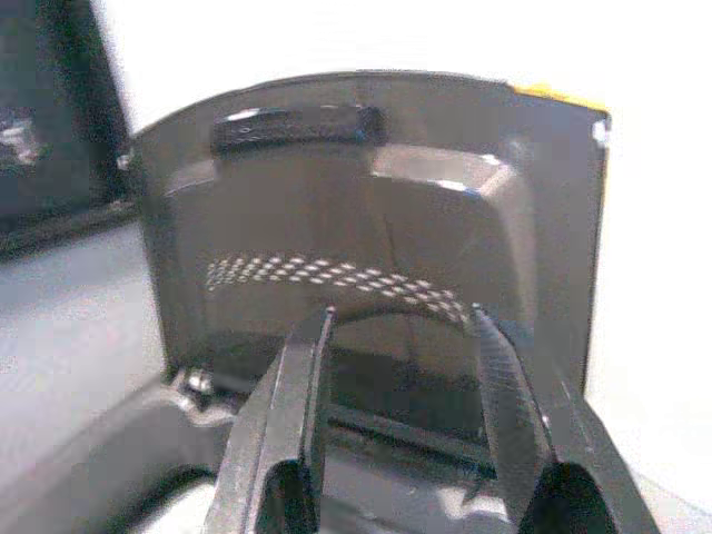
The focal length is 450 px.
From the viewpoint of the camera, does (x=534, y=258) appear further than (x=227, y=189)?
No

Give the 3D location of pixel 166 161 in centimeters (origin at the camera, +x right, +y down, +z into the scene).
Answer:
(-17.1, -8.8, 40.2)

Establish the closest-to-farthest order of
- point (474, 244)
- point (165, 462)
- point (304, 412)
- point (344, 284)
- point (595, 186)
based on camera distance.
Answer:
1. point (304, 412)
2. point (595, 186)
3. point (474, 244)
4. point (344, 284)
5. point (165, 462)

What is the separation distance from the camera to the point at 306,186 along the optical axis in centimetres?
33.9

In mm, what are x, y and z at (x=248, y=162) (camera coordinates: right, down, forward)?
(-86, -78, 359)

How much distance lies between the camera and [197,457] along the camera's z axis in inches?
19.04

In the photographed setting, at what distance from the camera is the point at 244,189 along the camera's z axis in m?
0.37

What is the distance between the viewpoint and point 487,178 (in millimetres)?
268

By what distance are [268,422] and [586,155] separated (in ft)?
0.75

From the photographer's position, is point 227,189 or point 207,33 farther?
point 207,33

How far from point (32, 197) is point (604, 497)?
617mm

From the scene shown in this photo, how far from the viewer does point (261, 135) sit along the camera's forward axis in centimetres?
34.3

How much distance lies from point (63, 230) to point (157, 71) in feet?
0.73

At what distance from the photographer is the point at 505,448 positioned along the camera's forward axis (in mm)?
84

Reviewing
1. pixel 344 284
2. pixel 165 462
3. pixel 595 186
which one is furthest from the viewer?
pixel 165 462

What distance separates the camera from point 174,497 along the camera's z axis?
1.605 feet

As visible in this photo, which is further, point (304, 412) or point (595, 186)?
point (595, 186)

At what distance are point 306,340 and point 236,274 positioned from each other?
13.63 inches

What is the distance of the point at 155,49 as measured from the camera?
53.3cm

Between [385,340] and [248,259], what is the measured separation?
14.3cm

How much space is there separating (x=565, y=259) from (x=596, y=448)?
0.21m

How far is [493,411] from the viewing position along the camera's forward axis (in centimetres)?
9.3

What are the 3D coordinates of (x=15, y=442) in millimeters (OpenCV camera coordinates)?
(-396, 211, 519)
